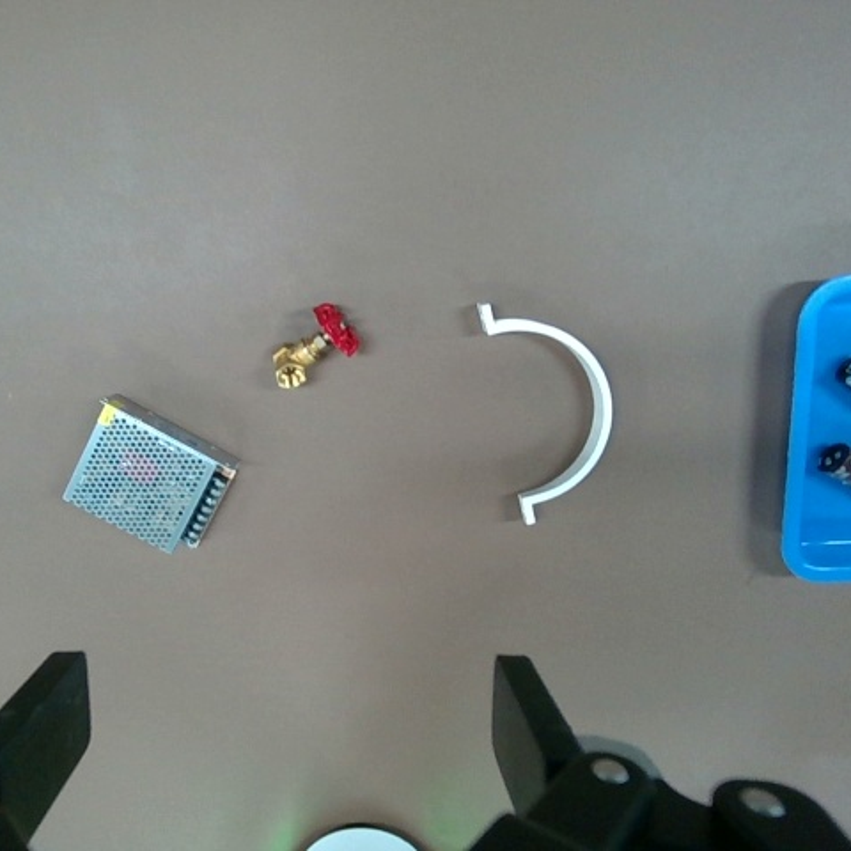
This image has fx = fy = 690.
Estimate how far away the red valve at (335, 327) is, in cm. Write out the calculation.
True span ≈ 4.6 cm
Edges: (321, 306), (353, 352)
Span in the image = √((353 − 321)² + (352 − 306)²) = 56 px
Distance = focal length × true span ÷ span in the image = 690 × 4.6 ÷ 56 = 56.7 cm
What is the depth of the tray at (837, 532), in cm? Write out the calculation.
True span ≈ 26.3 cm
Edges: (838, 279), (838, 580)
Span in the image = 580 − 279 = 301 px
Distance = focal length × true span ÷ span in the image = 690 × 26.3 ÷ 301 = 60.3 cm
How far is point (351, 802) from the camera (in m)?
0.706
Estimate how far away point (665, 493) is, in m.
0.621
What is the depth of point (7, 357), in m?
0.624
